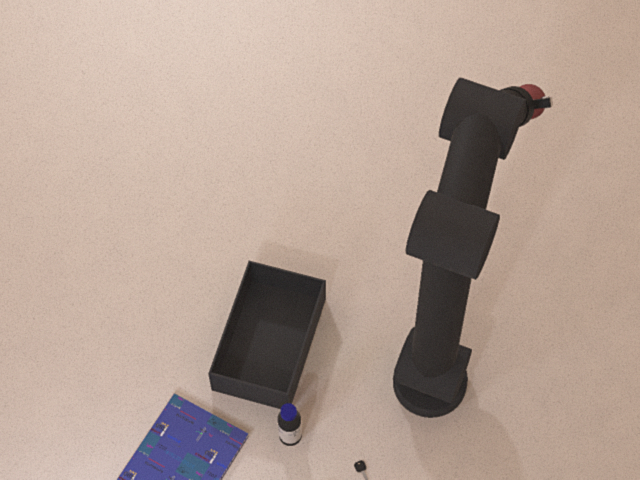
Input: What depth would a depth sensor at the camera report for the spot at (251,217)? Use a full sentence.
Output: Measured from the camera, the spot at (251,217) is 2.97 m away.
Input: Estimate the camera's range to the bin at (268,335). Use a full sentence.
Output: By my estimate, the bin at (268,335) is 2.84 m from the camera.
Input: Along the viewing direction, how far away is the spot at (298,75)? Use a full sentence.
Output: From where the picture was taken, the spot at (298,75) is about 3.14 m away.
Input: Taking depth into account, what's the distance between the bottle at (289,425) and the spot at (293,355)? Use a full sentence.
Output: distance from the bottle at (289,425) to the spot at (293,355) is roughly 0.21 m
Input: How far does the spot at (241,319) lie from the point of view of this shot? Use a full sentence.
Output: In this image, the depth of the spot at (241,319) is roughly 2.86 m.
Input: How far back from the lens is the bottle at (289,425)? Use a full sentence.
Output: The z-distance from the camera to the bottle at (289,425) is 2.65 m.
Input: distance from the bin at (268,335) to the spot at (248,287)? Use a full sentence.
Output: The 3D distance between the bin at (268,335) and the spot at (248,287) comes to 0.11 m.
